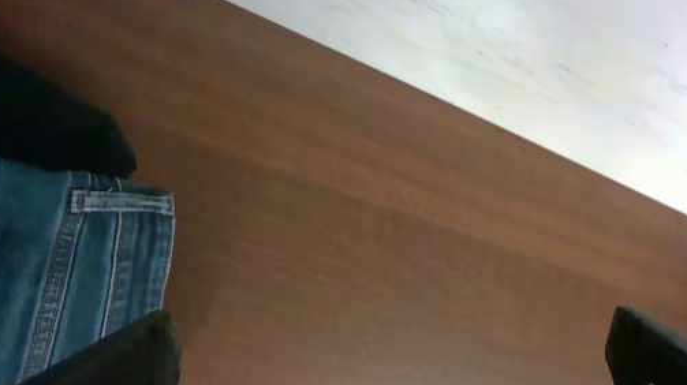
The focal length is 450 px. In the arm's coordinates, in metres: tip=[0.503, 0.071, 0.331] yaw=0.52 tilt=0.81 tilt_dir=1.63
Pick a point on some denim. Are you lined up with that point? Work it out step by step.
Denim: pixel (64, 231)
Spot straight below the gripper: (230, 296)
Gap right in the picture ≈ -0.108 m
Gap up in the picture ≈ 0.039 m
Picture right, in the arm's axes = (cos(yaw), sin(yaw)) = (cos(0.52), sin(0.52)) = (0.868, 0.497)
Picture up, in the arm's axes = (-sin(yaw), cos(yaw)) = (-0.497, 0.868)
Move = gap right × picture right + gap up × picture up = -0.108 × (0.868, 0.497) + 0.039 × (-0.497, 0.868) = (-0.113, -0.020) m
Target = tip + move = (0.503, 0.071) + (-0.113, -0.020) = (0.390, 0.051) m
Distance to move = √((-0.113)² + (-0.020)²) = 0.115 m
Lined up (within 0.02 m)? 0.115 ≥ 0.02, so no
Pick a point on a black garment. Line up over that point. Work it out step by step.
Black garment: pixel (26, 124)
Spot straight below the gripper: (230, 296)
Gap right in the picture ≈ -0.155 m
Gap up in the picture ≈ 0.118 m
Picture right, in the arm's axes = (cos(yaw), sin(yaw)) = (cos(0.52), sin(0.52)) = (0.868, 0.497)
Picture up, in the arm's axes = (-sin(yaw), cos(yaw)) = (-0.497, 0.868)
Move = gap right × picture right + gap up × picture up = -0.155 × (0.868, 0.497) + 0.118 × (-0.497, 0.868) = (-0.193, 0.025) m
Target = tip + move = (0.503, 0.071) + (-0.193, 0.025) = (0.310, 0.096) m
Distance to move = √((-0.193)² + 0.025²) = 0.195 m
Lined up to begin with (within 0.02 m)? 0.195 ≥ 0.02, so no
